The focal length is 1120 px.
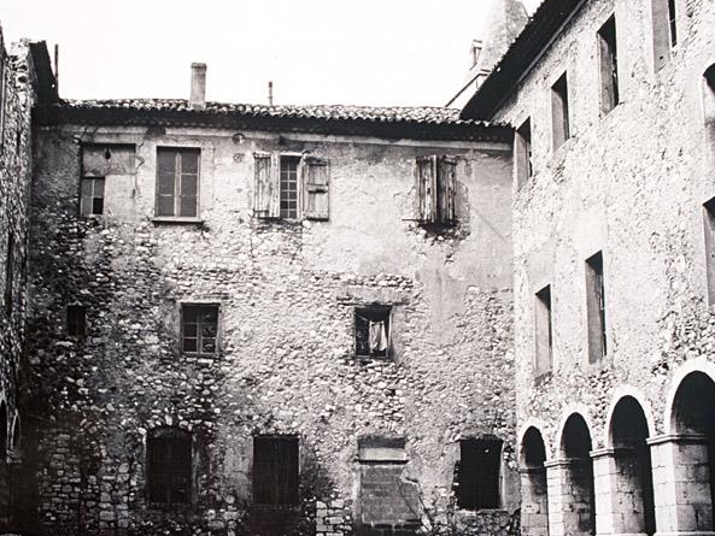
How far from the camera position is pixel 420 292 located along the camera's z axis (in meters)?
23.1

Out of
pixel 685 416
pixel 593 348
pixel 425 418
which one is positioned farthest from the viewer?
pixel 425 418

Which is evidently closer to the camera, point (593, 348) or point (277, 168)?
point (593, 348)

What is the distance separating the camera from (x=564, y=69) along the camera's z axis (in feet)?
67.4

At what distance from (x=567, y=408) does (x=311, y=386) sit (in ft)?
17.5

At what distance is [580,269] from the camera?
19391 millimetres

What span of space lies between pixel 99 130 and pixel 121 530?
8033mm

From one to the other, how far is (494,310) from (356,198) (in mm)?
3714

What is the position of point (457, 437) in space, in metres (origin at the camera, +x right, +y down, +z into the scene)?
(2.02, 3.44, 22.56)

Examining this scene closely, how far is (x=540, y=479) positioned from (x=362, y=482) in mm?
3513

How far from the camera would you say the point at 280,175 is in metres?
23.3

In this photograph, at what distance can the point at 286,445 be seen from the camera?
73.0ft

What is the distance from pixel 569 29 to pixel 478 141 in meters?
4.01

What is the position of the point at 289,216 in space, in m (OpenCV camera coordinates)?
(-1.40, -1.08, 23.18)

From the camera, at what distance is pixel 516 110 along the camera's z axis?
915 inches

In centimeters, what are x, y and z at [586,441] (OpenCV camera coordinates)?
(412, 312, 2010)

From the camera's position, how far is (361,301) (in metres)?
22.9

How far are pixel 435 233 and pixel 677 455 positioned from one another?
877cm

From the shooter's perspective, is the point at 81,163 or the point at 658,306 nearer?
the point at 658,306

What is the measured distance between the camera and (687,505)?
15.6 meters

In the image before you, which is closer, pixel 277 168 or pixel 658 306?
pixel 658 306

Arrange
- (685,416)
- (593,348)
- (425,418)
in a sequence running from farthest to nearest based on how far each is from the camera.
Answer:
(425,418) > (593,348) > (685,416)

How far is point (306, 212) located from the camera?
23181 millimetres
